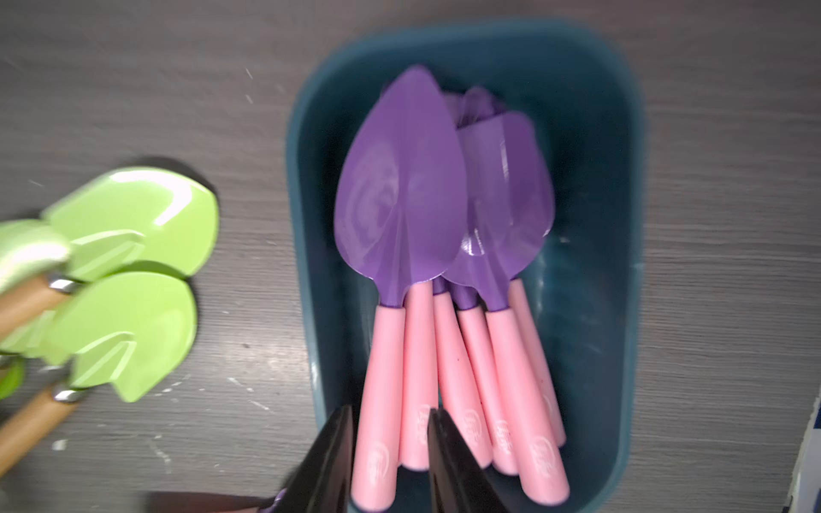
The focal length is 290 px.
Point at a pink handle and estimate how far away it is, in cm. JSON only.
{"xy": [543, 478], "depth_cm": 15.9}
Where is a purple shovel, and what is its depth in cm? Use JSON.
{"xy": [400, 212], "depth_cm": 15.3}
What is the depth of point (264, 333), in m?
0.211
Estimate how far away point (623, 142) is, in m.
0.133
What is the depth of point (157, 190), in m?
0.188
